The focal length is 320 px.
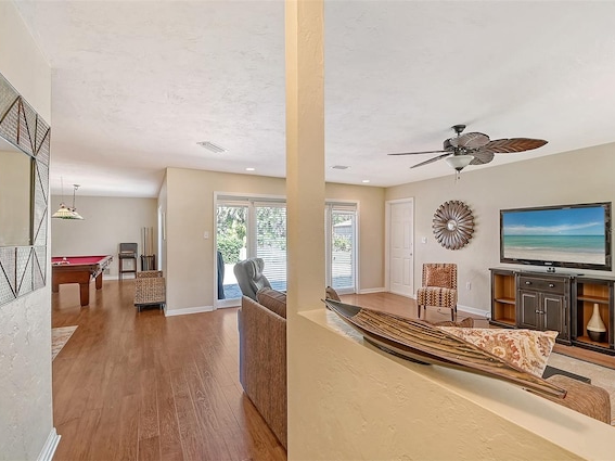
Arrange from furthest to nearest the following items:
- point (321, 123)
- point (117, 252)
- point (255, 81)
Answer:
point (117, 252) → point (255, 81) → point (321, 123)

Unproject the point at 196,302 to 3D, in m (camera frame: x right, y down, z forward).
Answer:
(-1.86, 1.20, 5.29)

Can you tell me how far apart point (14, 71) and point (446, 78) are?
247 centimetres

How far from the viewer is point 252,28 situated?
5.53 feet

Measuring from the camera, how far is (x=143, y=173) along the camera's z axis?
5.61 meters

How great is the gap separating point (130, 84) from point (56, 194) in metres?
8.03

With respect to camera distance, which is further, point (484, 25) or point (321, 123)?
point (484, 25)

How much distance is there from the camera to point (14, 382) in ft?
4.61

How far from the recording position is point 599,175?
3891 mm

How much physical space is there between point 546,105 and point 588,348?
282 centimetres

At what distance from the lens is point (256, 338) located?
2316 millimetres

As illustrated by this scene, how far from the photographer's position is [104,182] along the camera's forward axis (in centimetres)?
668

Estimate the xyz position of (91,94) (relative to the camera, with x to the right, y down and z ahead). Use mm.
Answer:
(-1670, -1047, 2417)

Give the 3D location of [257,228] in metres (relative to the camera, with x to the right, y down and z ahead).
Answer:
(-0.95, -0.04, 5.97)

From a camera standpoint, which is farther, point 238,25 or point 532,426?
point 238,25

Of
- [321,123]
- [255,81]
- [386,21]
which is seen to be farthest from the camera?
[255,81]

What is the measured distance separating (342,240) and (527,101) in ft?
15.1

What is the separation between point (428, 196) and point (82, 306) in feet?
21.7

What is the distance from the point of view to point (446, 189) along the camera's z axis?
19.0ft

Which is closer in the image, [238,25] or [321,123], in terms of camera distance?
[321,123]

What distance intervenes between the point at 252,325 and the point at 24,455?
1.36 metres

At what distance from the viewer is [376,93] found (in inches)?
97.1

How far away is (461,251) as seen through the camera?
5.53 metres
